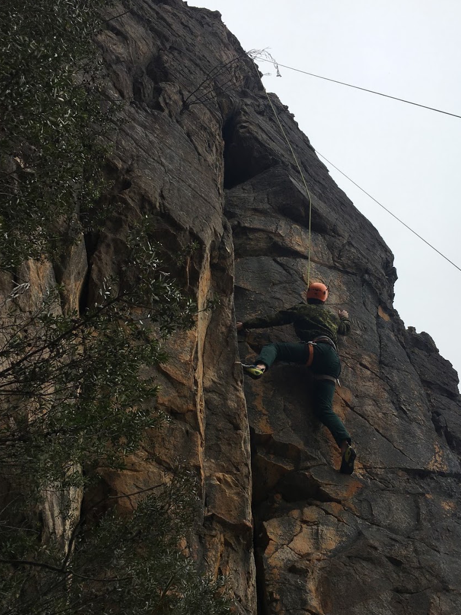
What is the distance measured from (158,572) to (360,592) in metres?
3.38

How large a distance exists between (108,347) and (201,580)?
2.35 meters

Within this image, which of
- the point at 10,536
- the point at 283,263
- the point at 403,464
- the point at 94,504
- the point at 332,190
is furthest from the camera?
the point at 332,190

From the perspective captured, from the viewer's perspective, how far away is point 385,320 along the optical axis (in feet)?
41.1

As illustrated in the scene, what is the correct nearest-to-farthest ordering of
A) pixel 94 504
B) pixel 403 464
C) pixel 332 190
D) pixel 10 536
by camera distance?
pixel 10 536 → pixel 94 504 → pixel 403 464 → pixel 332 190

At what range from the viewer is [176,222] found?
8.26 meters

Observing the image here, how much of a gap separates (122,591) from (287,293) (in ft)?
23.2

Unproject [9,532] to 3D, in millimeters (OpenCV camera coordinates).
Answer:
(-1591, 1623, 4519)

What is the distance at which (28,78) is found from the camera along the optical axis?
477cm

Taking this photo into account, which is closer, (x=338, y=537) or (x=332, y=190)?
(x=338, y=537)

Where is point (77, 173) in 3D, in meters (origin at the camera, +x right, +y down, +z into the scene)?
(-1.28, -1.13, 5.35)

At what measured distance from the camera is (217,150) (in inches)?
486

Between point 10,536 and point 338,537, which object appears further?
point 338,537

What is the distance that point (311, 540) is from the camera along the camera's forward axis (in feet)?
25.3

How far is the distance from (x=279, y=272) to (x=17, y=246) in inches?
285

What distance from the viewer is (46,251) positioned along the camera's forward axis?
5191 millimetres

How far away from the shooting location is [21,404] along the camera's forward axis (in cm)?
469

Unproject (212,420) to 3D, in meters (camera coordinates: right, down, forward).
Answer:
(-0.22, 1.43, 7.90)

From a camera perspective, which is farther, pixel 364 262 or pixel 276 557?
pixel 364 262

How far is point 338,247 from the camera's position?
12.9 meters

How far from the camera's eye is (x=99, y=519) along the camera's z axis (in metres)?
5.93

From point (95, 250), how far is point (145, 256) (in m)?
2.41

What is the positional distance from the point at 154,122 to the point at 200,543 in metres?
6.49
